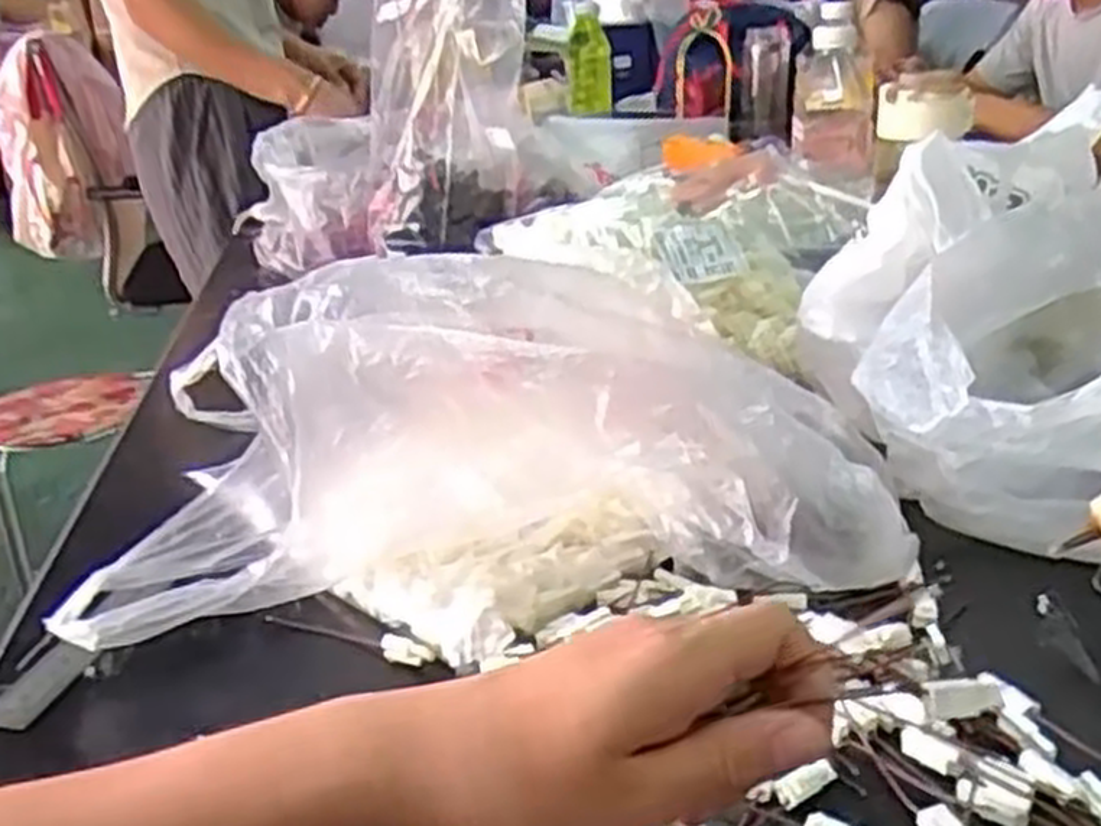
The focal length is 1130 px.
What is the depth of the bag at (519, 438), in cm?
58.8
